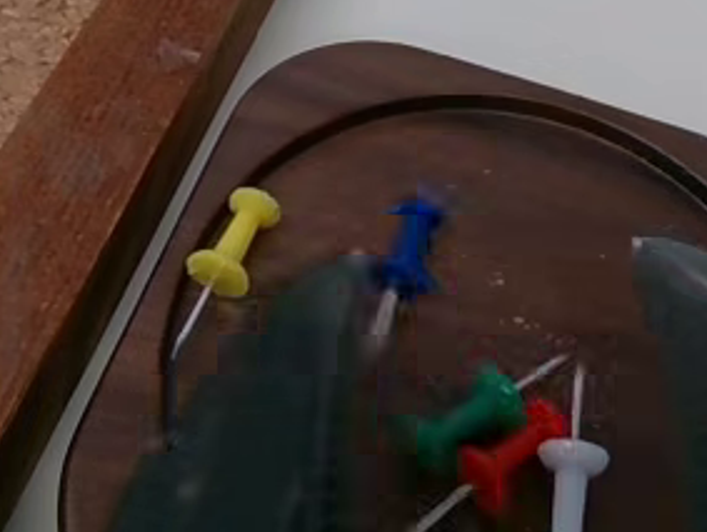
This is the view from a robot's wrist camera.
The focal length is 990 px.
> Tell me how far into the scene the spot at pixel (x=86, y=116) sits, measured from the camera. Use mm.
131
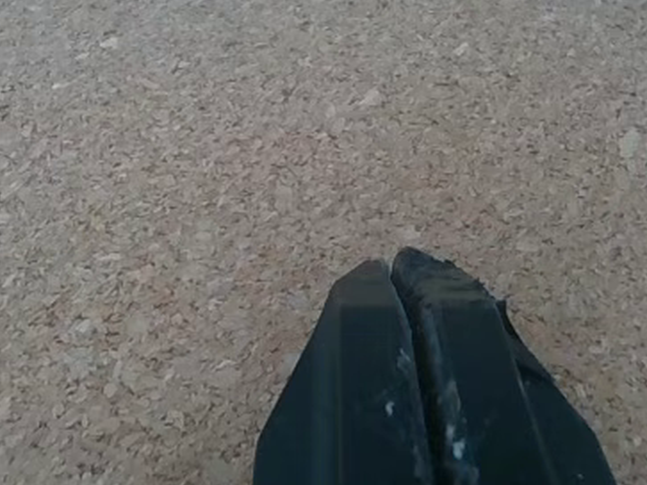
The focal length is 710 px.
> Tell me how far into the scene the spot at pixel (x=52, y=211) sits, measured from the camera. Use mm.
122
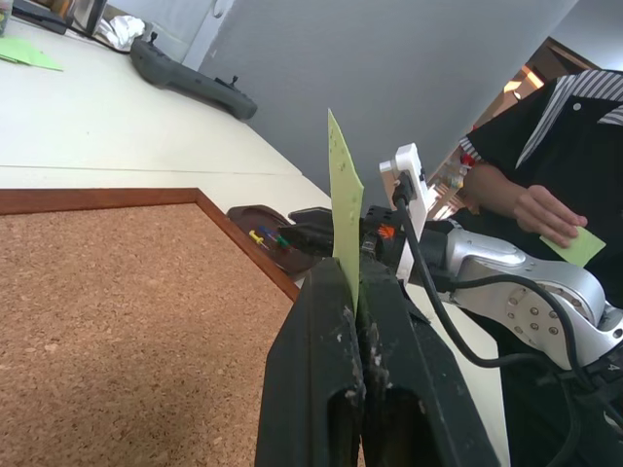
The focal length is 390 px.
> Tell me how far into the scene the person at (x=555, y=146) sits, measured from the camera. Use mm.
745
